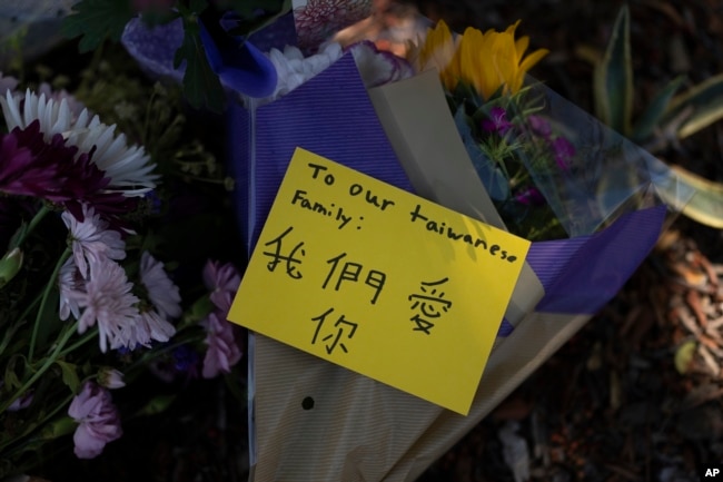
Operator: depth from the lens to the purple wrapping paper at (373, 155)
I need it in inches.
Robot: 29.9
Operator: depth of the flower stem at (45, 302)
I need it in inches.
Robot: 28.2
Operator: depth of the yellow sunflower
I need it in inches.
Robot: 30.4
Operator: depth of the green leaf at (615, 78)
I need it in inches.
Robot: 38.0
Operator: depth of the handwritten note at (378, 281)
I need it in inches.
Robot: 29.6
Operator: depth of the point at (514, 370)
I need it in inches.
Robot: 30.7
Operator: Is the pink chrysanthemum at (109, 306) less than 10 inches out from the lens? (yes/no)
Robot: no
